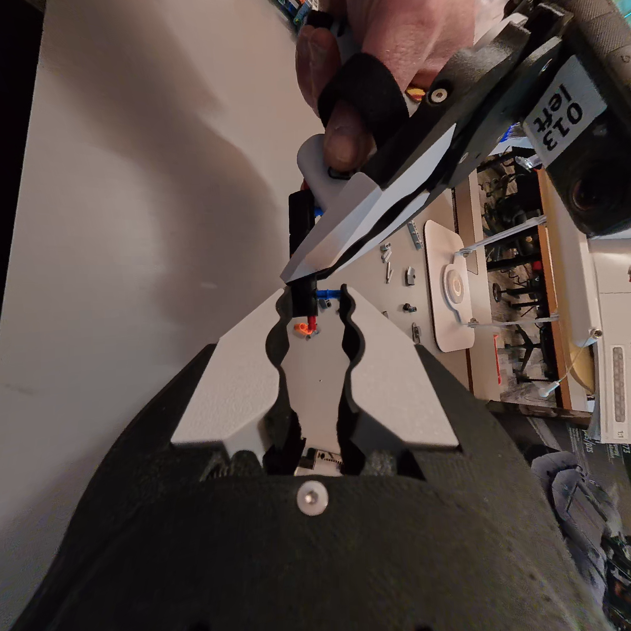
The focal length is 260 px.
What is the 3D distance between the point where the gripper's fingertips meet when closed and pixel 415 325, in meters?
0.280

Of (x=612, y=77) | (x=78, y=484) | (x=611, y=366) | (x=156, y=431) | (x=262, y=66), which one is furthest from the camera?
(x=611, y=366)

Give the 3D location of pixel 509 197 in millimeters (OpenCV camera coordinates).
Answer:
(2530, -1543, 3457)

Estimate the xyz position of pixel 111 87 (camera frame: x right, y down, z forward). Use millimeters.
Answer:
(-131, -147, 170)

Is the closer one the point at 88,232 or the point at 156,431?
the point at 156,431

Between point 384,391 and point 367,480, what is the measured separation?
27 millimetres

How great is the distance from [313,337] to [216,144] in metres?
0.183

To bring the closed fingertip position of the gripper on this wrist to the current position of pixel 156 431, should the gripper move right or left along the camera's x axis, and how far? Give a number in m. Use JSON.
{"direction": "left", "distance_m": 0.039}

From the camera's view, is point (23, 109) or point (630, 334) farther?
point (630, 334)

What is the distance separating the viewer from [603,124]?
114 mm

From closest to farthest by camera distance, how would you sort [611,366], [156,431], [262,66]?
[156,431] < [262,66] < [611,366]

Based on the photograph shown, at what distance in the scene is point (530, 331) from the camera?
3915 mm

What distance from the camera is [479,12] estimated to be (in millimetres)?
413

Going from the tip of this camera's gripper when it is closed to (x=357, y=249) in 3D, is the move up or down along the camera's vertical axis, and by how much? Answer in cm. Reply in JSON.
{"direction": "up", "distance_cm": 2.3}

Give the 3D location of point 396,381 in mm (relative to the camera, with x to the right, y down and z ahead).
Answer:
(24, 20, 79)

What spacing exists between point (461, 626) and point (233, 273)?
20.9 centimetres

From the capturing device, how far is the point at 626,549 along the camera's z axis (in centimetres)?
36.8

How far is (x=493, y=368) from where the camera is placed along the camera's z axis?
0.598m

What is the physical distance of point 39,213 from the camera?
14.1 cm

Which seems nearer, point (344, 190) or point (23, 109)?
point (344, 190)

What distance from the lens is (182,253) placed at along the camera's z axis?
7.39 inches

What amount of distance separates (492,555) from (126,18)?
319 mm

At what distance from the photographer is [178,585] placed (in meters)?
0.040

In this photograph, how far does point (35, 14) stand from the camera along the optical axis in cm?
14.9

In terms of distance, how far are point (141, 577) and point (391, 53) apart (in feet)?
0.572

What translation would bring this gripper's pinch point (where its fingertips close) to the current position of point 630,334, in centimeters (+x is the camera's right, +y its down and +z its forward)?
(37.3, 3.7, 16.1)

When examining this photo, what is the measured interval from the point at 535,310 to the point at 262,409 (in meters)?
5.146
